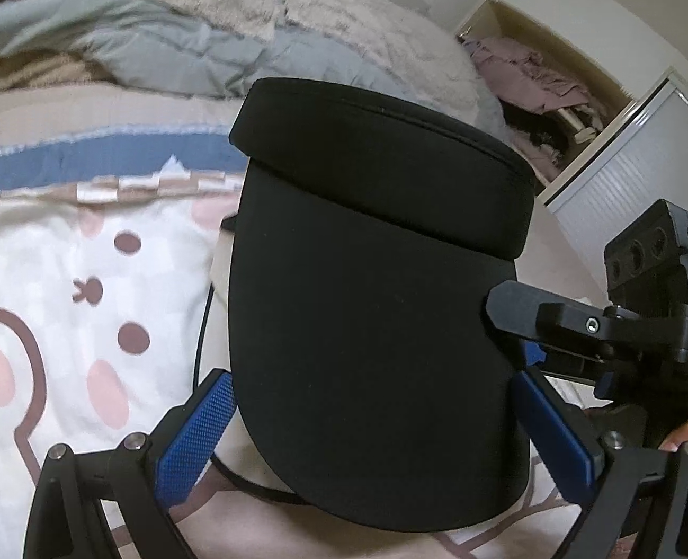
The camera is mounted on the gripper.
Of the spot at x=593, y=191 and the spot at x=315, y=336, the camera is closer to the spot at x=315, y=336.
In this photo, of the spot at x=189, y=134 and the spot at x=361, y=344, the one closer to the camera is the spot at x=361, y=344.
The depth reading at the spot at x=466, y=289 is eleven centimetres.
